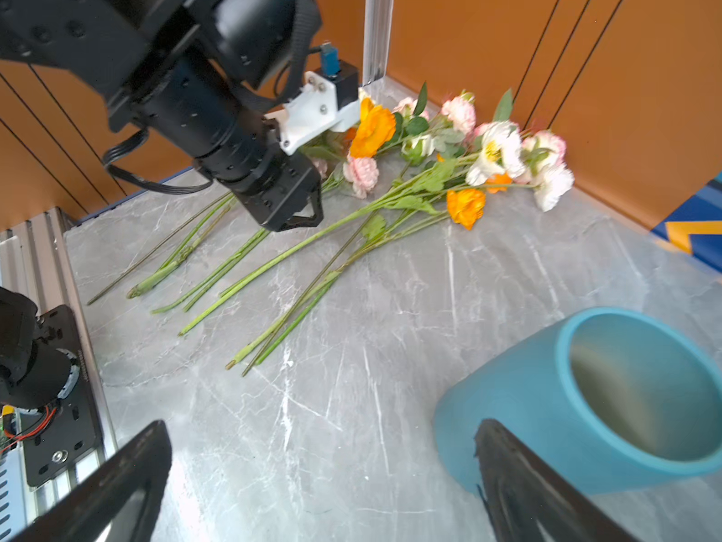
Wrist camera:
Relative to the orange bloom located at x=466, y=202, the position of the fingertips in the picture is lower.
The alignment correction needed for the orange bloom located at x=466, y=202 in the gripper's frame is 21.2 centimeters right and 4.5 centimeters down.
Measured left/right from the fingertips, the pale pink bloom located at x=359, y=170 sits 6.3 centimeters right.
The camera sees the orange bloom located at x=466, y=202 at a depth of 44.4 centimeters.
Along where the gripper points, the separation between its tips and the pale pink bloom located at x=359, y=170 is 42.7 centimeters.
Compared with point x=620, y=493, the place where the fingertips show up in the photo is higher.
